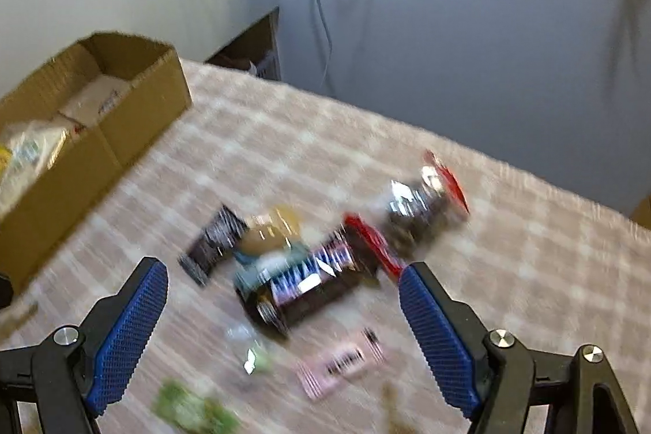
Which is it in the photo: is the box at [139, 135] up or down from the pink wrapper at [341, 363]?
Up
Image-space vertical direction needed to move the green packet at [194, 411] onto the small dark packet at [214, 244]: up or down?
Up
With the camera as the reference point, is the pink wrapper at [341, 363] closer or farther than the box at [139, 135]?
Closer
